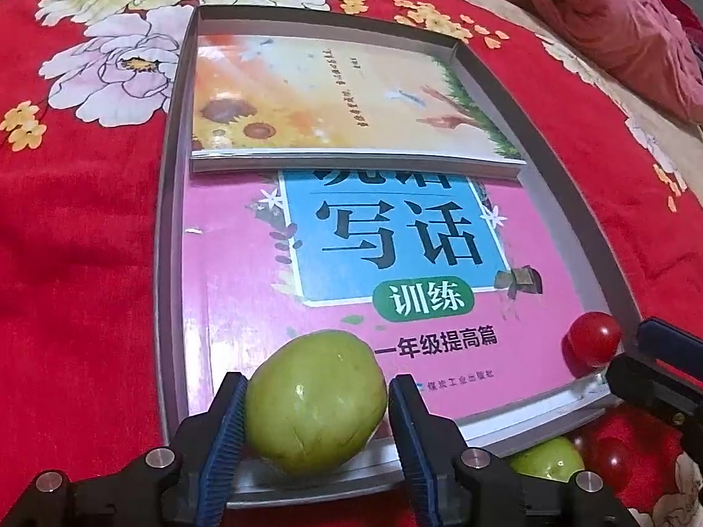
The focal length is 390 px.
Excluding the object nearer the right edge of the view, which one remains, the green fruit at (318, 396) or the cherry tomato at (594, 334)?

the green fruit

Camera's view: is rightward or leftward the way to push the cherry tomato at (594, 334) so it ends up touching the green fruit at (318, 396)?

leftward

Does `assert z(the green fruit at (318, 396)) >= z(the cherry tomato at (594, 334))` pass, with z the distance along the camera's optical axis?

no

